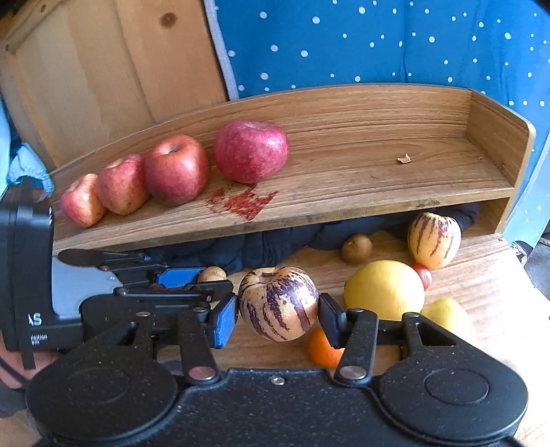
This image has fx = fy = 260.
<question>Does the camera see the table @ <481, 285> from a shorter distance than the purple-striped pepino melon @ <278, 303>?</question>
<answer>No.</answer>
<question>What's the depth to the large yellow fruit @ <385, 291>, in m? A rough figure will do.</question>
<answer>Depth: 0.16 m.</answer>
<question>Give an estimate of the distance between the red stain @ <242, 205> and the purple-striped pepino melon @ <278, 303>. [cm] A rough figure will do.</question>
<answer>I'd say 12 cm.</answer>
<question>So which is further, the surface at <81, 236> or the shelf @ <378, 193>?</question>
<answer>The surface at <81, 236> is farther.</answer>
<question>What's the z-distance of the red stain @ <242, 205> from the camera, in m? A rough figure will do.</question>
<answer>The red stain @ <242, 205> sits about 0.22 m away.</answer>
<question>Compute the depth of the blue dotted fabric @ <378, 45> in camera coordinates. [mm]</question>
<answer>Roughly 193 mm.</answer>
